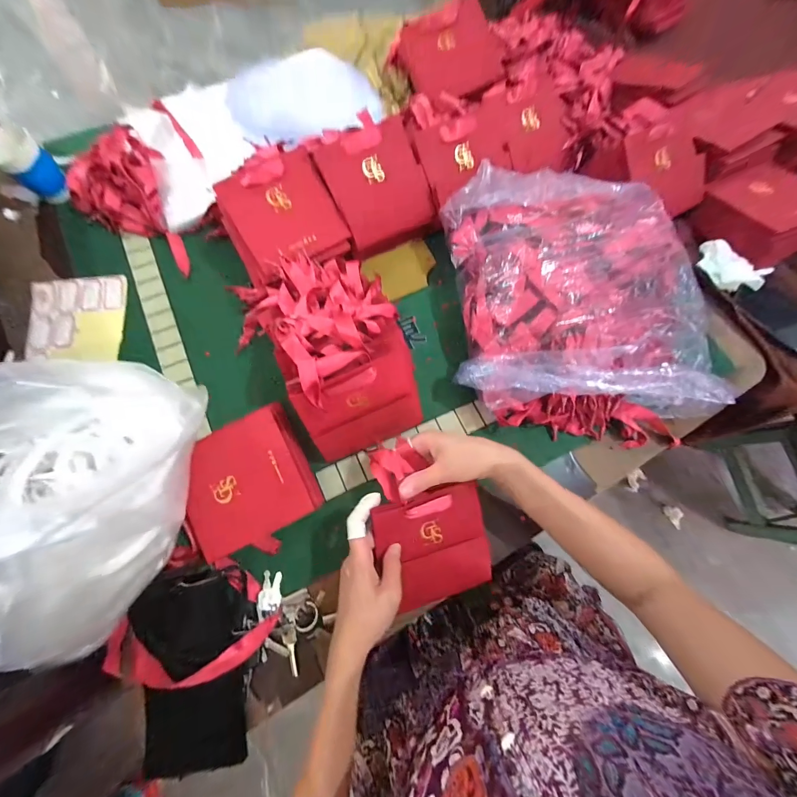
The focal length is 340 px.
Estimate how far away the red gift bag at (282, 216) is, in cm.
49.9
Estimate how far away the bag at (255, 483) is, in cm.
43.9
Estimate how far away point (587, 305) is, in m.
0.422
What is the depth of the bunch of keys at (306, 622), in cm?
41.5
